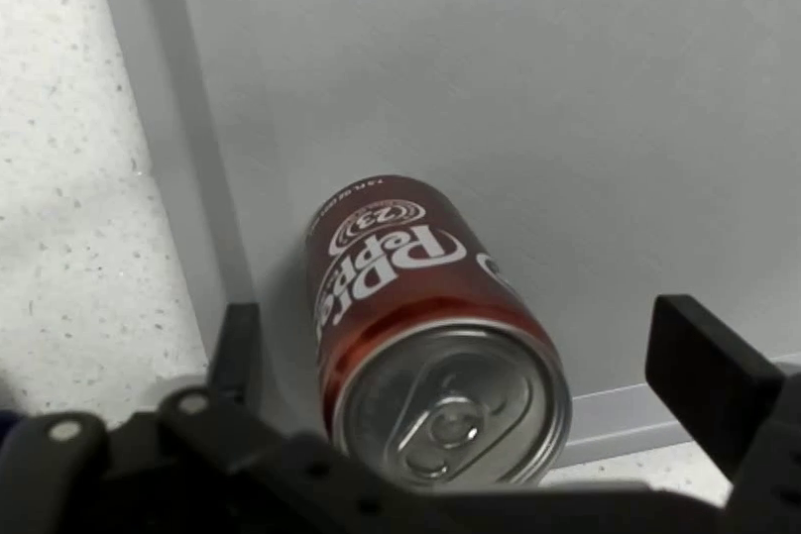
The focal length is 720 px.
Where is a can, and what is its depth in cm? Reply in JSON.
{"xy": [447, 404], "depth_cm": 15.8}
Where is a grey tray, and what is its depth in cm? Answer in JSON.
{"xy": [641, 67], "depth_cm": 24.1}
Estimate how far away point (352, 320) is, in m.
0.168
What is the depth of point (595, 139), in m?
0.250
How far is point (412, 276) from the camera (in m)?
0.170
